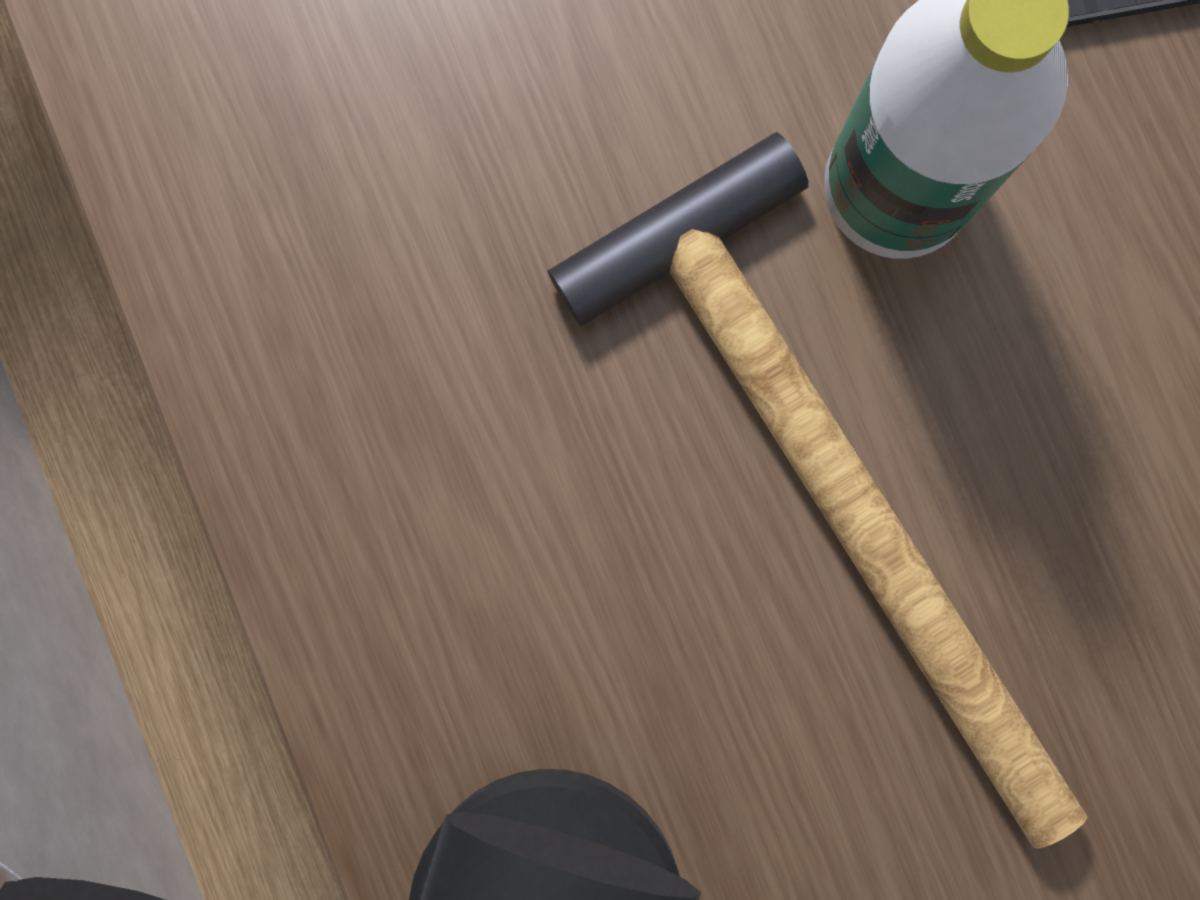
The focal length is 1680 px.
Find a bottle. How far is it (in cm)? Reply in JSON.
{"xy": [945, 120], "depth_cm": 54.7}
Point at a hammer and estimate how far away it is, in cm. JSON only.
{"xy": [820, 453], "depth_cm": 67.0}
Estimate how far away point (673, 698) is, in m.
0.685
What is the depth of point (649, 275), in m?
0.682
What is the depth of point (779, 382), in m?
0.673
